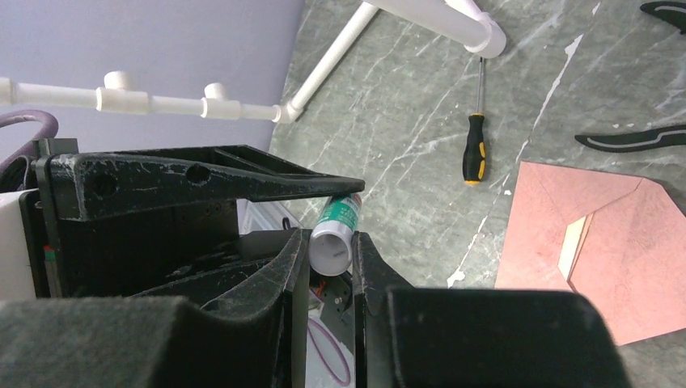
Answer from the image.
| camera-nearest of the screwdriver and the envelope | The envelope. |
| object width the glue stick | 16mm. |
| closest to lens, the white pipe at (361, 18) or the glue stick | The glue stick. |
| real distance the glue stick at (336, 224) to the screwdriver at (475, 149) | 319mm. |
